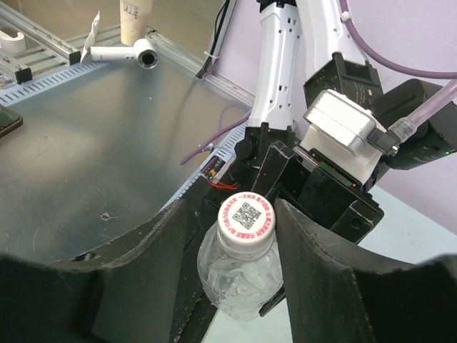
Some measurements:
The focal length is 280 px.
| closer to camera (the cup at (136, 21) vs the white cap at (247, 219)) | The white cap |
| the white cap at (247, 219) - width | 2.7 cm |
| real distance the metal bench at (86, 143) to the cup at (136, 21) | 37.2 cm |
